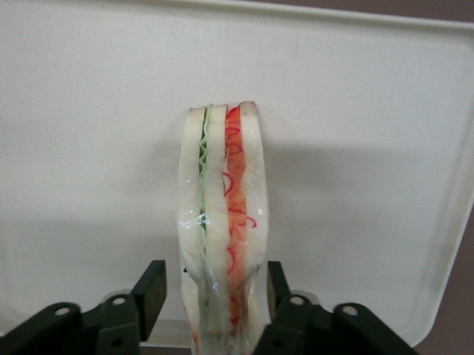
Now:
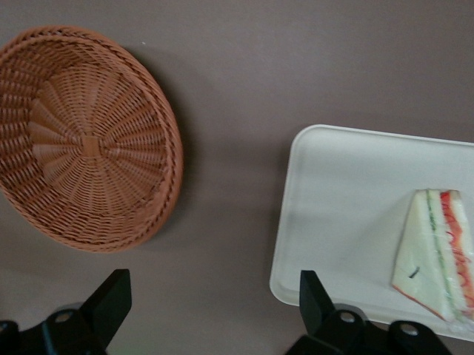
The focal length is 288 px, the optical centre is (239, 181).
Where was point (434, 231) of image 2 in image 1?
[201, 174]
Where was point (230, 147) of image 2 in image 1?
out of view
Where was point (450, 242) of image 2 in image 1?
[226, 191]
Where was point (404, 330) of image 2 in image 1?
on the gripper
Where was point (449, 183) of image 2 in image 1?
[242, 92]
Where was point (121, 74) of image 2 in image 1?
out of view
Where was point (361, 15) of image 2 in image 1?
out of view
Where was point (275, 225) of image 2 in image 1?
out of view
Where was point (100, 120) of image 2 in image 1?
out of view
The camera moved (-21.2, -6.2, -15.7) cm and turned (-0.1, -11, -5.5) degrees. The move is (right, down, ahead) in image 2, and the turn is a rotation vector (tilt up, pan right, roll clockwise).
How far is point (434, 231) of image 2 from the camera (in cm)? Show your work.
Same point in image 1: (201, 174)
Lens distortion: small
Corrected for the turn = (201, 174) rotated by (0.1, 11, 5.5) degrees = (257, 173)
Parallax in x = 257 - 434 = -177 px
Pixels from centre = 257 - 239 = 18 px
Depth = (focal length * move right - pixels from centre * move ahead) / parallax = (288 * (-21.2) - 18 * (-15.7)) / (-177) = (-6105.6 - (-282.6)) / (-177) = -5823 / (-177) = 32.9 cm
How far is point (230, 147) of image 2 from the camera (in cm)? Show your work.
Same point in image 1: out of view, so can't triangulate
Depth: about 38.5 cm
